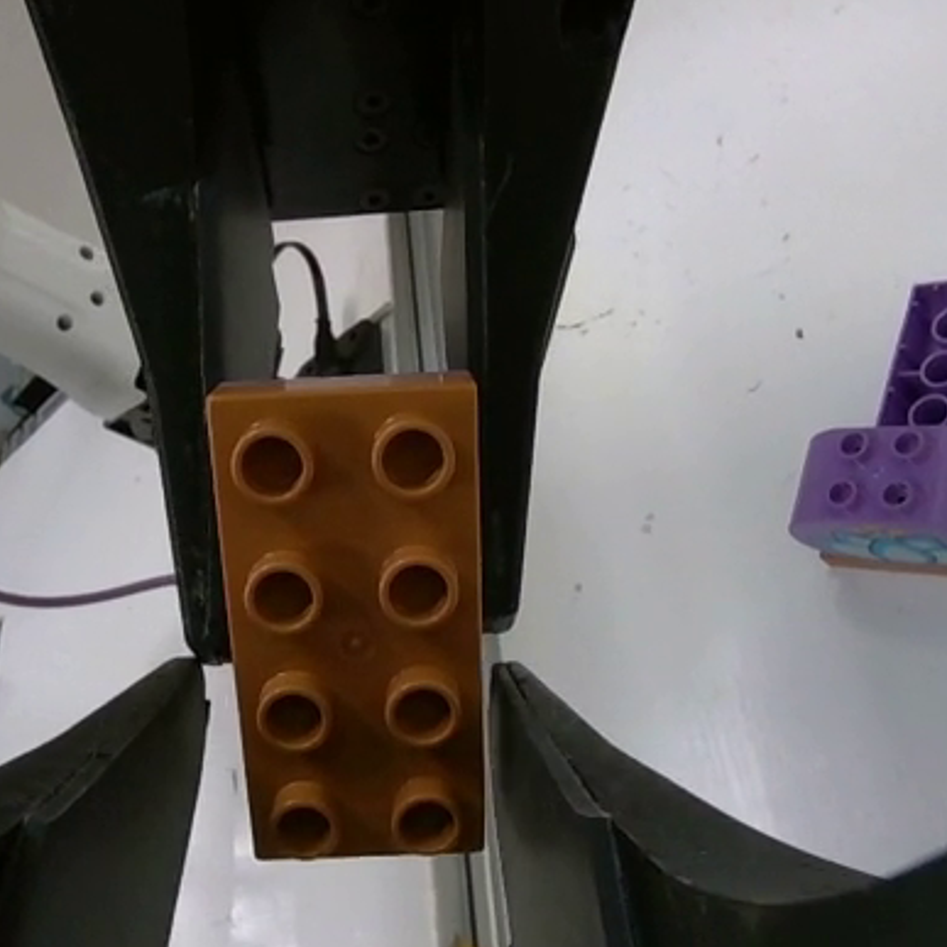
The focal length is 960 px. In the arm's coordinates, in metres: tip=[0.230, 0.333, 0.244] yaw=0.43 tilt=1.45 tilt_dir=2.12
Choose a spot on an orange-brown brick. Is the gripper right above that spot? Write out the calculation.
Orange-brown brick: pixel (343, 612)
Spot straight below the gripper: (343, 679)
Error right in the image ≈ 0.023 m
Error up in the image ≈ -0.004 m
Image right, in the arm's axes = (cos(yaw), sin(yaw)) = (cos(0.43), sin(0.43)) = (0.909, 0.417)
Image up, in the arm's axes = (-sin(yaw), cos(yaw)) = (-0.417, 0.909)
Move = error right × image right + error up × image up = 0.023 × (0.909, 0.417) + (-0.004) × (-0.417, 0.909) = (0.023, 0.006) m
New position = tip + move = (0.230, 0.333) + (0.023, 0.006) = (0.253, 0.339) m
Length of the move = √(0.023² + 0.006²) = 0.024 m
Lined up (within 0.02 m)? 0.024 ≥ 0.02, so no
